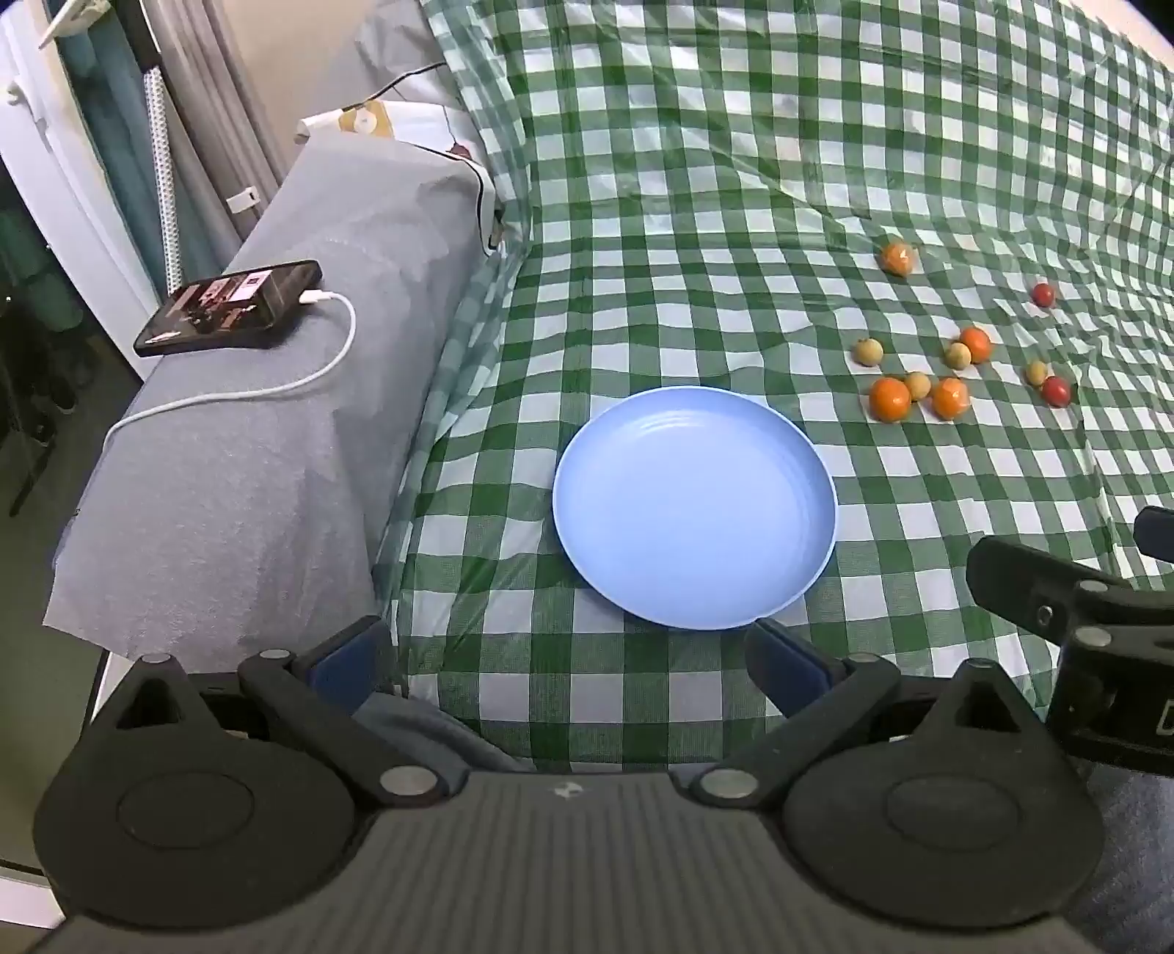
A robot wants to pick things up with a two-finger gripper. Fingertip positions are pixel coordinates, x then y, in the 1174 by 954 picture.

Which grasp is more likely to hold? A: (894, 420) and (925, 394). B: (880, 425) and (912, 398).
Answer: B

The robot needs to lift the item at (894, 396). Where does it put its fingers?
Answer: [[858, 387], [916, 419]]

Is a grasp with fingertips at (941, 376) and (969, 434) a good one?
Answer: Yes

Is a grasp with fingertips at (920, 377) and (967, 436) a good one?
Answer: No

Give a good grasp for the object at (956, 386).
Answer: [[941, 375], [943, 432]]

